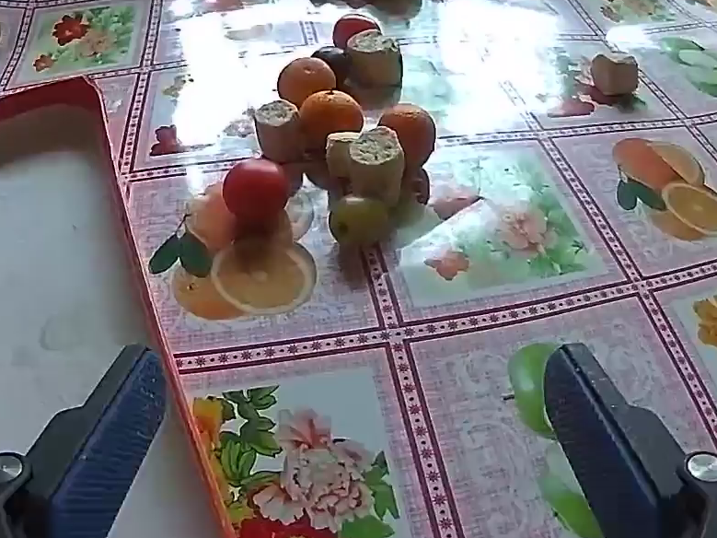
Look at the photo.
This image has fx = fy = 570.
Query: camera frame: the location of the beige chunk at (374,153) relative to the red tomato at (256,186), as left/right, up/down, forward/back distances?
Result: 2.2 inches right, 0.6 inches up and 0.1 inches forward
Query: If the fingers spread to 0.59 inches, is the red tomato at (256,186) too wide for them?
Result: yes
